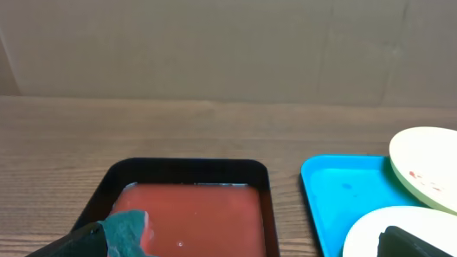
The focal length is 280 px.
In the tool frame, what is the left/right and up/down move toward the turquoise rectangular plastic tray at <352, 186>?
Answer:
Right 0.145m, down 0.148m
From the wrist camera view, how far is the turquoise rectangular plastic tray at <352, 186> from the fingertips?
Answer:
Approx. 0.314m
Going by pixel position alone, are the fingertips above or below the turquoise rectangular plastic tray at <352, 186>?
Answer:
Below
